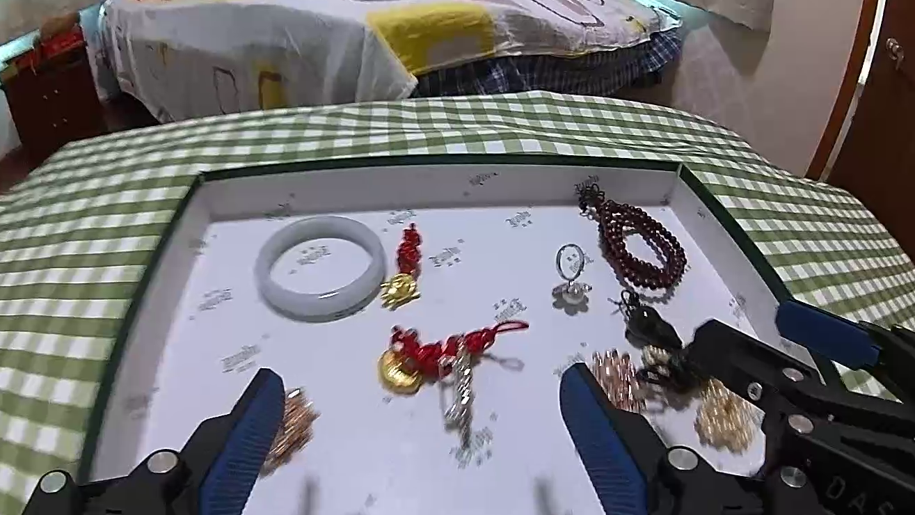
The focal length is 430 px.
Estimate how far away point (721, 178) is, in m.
0.319
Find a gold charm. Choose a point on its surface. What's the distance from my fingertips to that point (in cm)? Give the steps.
Where the fingertips would meet: at (421, 372), depth ~ 13.1 cm
Gold charm: at (396, 379), depth ~ 17.4 cm
Ahead = object depth - fingertip depth = 17.4 - 13.1 = 4.3 cm
Right of the fingertips ~ -1.1 cm
Down from the fingertips ~ 1.5 cm
Straight-line distance = sqrt(ahead**2 + right**2 + down**2) = sqrt(4.3**2 + (-1.1)**2 + 1.5**2) = 4.7 cm
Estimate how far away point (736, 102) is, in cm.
124.9
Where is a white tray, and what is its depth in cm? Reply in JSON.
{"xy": [384, 492], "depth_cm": 14.1}
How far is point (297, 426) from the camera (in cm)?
15.4
